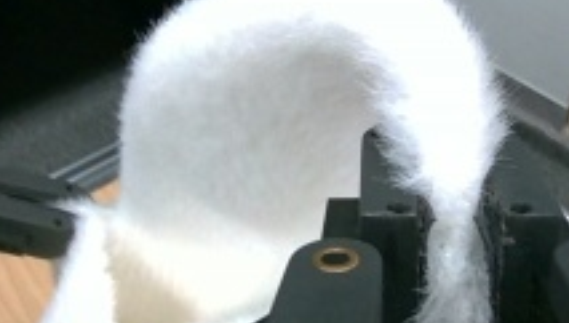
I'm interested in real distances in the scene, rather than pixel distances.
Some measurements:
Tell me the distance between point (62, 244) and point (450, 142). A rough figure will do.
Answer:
The distance is about 19 centimeters.
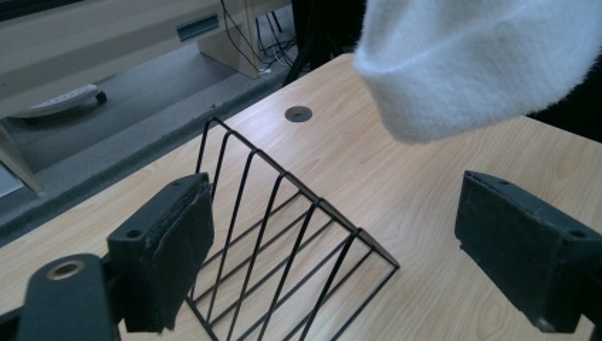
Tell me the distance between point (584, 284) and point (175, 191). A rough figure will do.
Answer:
The distance is about 9 centimeters.
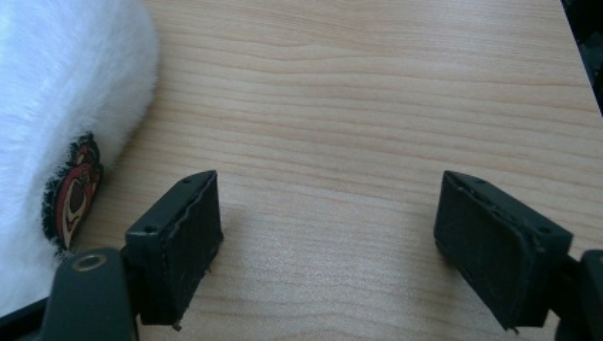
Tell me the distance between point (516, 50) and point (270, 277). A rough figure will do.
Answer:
The distance is about 16 centimeters.
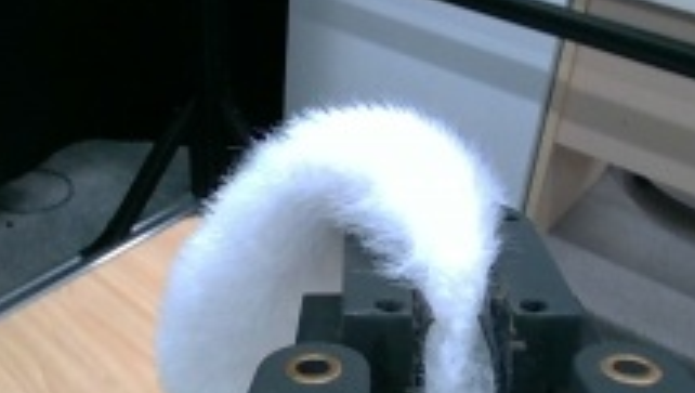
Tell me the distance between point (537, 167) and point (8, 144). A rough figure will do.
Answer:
The distance is about 120 centimeters.
